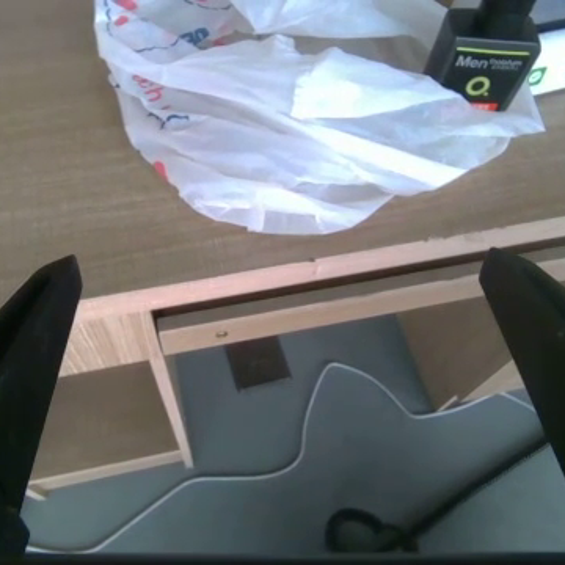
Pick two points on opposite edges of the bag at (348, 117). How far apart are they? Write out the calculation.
Actual span ≈ 31.4 cm
Edges: (121, 117), (540, 117)
Span in the image = 540 − 121 = 419 px
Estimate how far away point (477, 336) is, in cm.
84.4
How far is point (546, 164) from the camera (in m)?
0.42
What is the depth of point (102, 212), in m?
0.37
